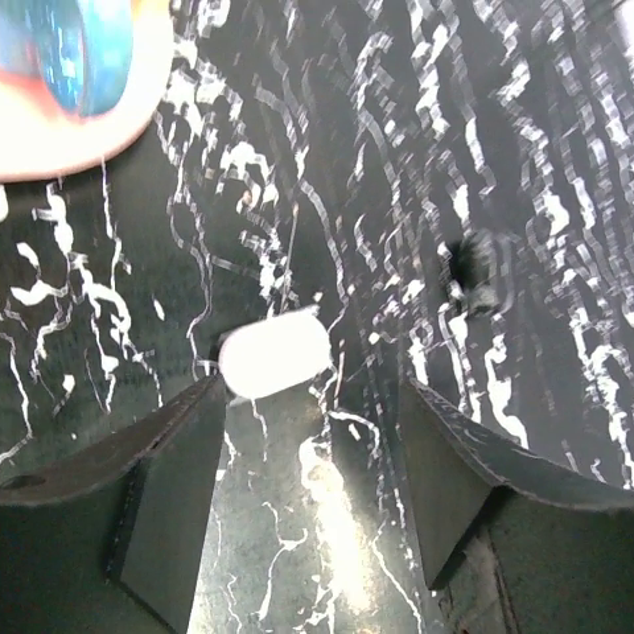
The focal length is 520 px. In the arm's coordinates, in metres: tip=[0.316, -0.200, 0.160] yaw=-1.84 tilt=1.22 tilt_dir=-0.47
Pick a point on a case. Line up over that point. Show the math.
Case: pixel (274, 354)
Spot straight below the gripper: (178, 429)
Error right in the image ≈ 0.044 m
Error up in the image ≈ 0.042 m
Image right, in the arm's axes = (cos(yaw), sin(yaw)) = (cos(-1.84), sin(-1.84)) = (-0.266, -0.964)
Image up, in the arm's axes = (-sin(yaw), cos(yaw)) = (0.964, -0.266)
Move = error right * image right + error up * image up = 0.044 * (-0.266, -0.964) + 0.042 * (0.964, -0.266) = (0.029, -0.054) m
New position = tip + move = (0.316, -0.200) + (0.029, -0.054) = (0.345, -0.254) m
Length of the move = sqrt(0.029^2 + (-0.054)^2) = 0.061 m
Lined up already (within 0.02 m)? 0.061 >= 0.02, so no
